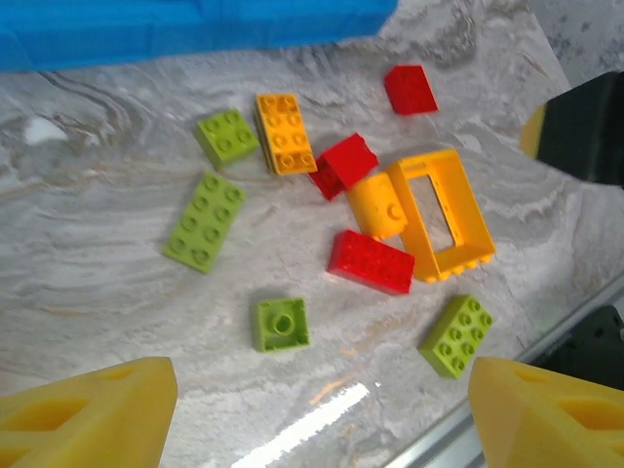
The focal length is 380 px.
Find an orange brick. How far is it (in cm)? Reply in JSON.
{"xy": [284, 133], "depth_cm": 28.1}
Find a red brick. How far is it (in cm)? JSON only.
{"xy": [370, 261], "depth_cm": 28.4}
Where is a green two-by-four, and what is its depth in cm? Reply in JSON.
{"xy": [206, 220], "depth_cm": 25.2}
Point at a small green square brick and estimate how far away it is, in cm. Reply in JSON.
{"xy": [281, 325], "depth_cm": 25.1}
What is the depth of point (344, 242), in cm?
28.0
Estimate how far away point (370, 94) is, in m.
0.351
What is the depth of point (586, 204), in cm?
44.5
